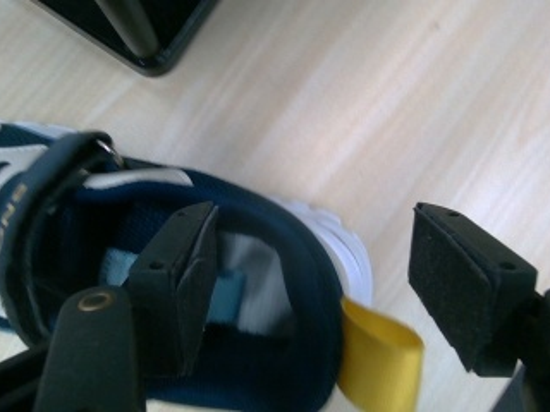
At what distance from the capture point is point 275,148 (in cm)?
20.0

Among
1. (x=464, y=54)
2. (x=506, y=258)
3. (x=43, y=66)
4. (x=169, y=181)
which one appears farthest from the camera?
(x=464, y=54)

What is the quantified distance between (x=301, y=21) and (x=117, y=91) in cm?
10.5

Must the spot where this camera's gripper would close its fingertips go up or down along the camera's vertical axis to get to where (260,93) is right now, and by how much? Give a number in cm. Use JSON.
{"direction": "up", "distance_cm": 6.8}

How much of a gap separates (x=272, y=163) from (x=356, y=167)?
0.05m

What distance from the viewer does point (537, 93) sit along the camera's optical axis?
21.3 centimetres

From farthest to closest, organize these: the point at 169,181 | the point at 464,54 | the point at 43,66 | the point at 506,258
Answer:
1. the point at 464,54
2. the point at 43,66
3. the point at 169,181
4. the point at 506,258

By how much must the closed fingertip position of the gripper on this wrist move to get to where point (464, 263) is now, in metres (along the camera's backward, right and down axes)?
(0.037, 0.029, 0.004)

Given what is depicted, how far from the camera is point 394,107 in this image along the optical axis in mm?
207

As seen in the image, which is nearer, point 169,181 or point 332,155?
point 169,181

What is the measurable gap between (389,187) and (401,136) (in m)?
0.03

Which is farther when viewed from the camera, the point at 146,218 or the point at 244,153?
the point at 244,153

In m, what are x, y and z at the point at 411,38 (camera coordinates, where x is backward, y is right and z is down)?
(-0.208, 0.077, -0.094)

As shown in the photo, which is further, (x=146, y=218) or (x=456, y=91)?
(x=456, y=91)

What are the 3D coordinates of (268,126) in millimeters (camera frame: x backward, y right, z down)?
(-200, -3, -43)

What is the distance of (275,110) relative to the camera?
0.20 m

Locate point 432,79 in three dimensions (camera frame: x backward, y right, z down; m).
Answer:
(-0.209, 0.088, -0.071)

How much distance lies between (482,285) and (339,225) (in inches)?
5.09

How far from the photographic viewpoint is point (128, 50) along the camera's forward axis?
181 mm

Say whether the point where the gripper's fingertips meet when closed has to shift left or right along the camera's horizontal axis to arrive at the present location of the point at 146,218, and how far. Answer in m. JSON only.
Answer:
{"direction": "left", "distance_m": 0.055}

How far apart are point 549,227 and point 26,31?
0.30 metres

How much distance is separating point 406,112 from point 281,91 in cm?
7.1

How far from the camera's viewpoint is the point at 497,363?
2.89 inches

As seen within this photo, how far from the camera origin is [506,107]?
0.694 ft

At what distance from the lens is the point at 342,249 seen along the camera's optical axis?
7.63 inches

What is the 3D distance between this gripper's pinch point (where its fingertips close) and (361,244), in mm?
96

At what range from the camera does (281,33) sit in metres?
0.20
